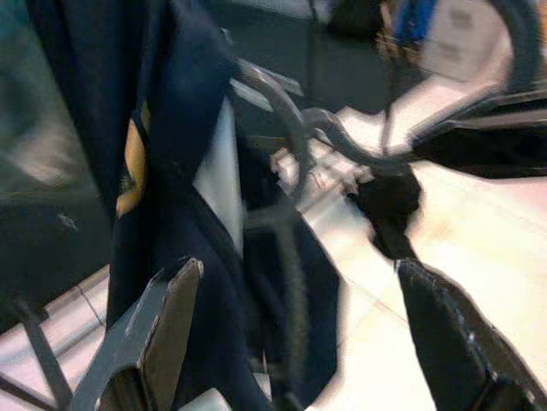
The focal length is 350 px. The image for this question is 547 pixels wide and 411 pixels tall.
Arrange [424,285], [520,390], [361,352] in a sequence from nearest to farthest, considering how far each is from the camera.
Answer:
[520,390] < [424,285] < [361,352]

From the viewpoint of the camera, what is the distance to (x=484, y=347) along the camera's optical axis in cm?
6.9

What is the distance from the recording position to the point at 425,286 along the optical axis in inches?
3.63

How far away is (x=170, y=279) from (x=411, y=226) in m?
1.06

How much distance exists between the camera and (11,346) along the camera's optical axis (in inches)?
34.28

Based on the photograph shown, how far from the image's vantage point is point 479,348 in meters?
0.07

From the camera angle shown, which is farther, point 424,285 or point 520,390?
point 424,285

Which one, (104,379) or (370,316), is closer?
(104,379)

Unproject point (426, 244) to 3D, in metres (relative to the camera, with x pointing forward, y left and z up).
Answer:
(1.043, -0.456, -0.120)

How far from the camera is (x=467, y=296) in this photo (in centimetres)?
8.3

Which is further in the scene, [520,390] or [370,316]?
[370,316]

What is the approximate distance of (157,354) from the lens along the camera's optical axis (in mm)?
73

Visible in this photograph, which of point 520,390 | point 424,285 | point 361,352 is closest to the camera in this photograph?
point 520,390

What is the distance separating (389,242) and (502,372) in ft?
3.25

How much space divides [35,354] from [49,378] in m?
0.07

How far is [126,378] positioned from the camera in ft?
0.21

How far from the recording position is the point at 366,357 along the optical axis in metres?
0.86

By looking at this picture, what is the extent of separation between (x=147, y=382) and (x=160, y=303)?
1.7 centimetres

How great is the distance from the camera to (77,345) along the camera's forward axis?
2.807ft

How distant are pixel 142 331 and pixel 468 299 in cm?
7.6

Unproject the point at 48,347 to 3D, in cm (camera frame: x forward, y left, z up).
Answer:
(76.4, 51.1, -31.7)

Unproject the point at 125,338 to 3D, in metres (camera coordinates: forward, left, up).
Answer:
(0.071, 0.031, -0.028)

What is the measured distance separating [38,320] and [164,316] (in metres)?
0.92
